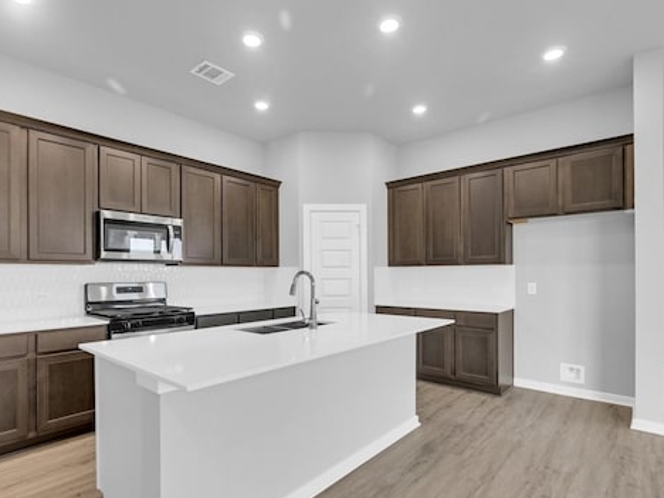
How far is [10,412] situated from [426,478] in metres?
2.81

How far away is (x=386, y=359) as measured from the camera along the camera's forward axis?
2864 mm

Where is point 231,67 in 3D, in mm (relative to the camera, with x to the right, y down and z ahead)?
(-876, -1569, 3403)

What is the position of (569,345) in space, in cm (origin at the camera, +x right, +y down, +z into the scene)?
(245, 101, 415)

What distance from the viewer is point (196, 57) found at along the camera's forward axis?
322 centimetres

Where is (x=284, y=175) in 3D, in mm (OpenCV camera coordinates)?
(-637, -961, 5126)

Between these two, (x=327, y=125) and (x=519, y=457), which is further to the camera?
(x=327, y=125)

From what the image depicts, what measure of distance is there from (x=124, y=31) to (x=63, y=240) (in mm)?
1697

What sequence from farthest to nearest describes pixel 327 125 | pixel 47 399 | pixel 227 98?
1. pixel 327 125
2. pixel 227 98
3. pixel 47 399

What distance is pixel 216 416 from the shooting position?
1696mm

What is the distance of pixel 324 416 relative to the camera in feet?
7.56

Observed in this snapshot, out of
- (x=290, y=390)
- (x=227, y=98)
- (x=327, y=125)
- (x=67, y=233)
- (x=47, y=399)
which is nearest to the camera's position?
(x=290, y=390)

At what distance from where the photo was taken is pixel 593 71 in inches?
143

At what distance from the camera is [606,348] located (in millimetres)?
3954

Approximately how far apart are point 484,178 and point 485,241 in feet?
2.32

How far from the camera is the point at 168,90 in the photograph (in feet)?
12.4

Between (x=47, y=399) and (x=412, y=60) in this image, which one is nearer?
(x=47, y=399)

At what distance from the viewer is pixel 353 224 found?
195 inches

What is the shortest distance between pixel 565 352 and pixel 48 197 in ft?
16.7

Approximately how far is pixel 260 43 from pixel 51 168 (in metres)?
1.96

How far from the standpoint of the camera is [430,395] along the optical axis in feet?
13.2

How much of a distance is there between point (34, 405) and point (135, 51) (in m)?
2.78

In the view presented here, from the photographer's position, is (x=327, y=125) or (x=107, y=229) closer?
(x=107, y=229)
